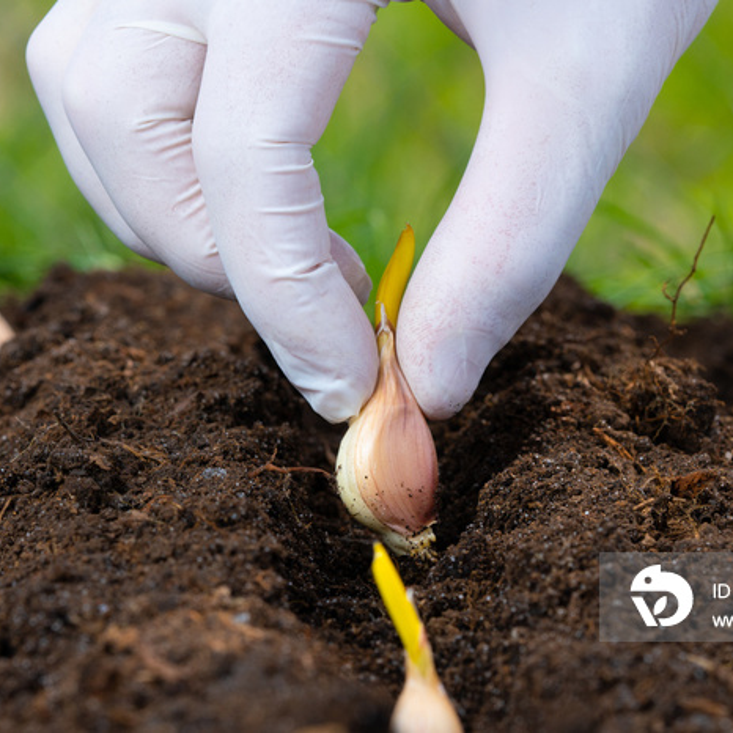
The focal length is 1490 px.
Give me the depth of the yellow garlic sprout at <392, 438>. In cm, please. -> 25.7 cm
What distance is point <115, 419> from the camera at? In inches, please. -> 10.7 in
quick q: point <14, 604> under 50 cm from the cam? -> Yes
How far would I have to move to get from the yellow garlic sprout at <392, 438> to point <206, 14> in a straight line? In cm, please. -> 8.3 cm
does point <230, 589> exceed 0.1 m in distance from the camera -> Yes
